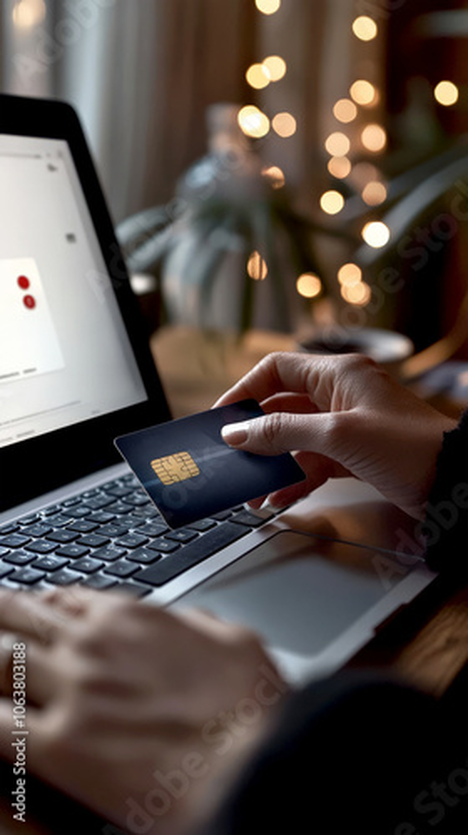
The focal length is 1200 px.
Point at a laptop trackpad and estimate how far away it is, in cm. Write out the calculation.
Position in the image: (300, 590)
Endpoints: (176, 605), (420, 563)
Apparent span = sqrt((420 - 176)**2 + (605 - 563)**2) = 248 px
Actual span ~ 14.1 cm
Depth = focal length * actual span / apparent span = 1200 * 14.1 / 248 = 68.2 cm
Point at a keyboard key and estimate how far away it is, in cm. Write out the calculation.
Position in the image: (193, 553)
Endpoints: (142, 581), (243, 526)
Apparent span = sqrt((243 - 142)**2 + (581 - 526)**2) = 115 px
Actual span ~ 6.9 cm
Depth = focal length * actual span / apparent span = 1200 * 6.9 / 115 = 72.0 cm
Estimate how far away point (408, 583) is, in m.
0.70
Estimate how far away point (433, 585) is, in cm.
71.3
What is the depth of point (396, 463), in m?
0.76
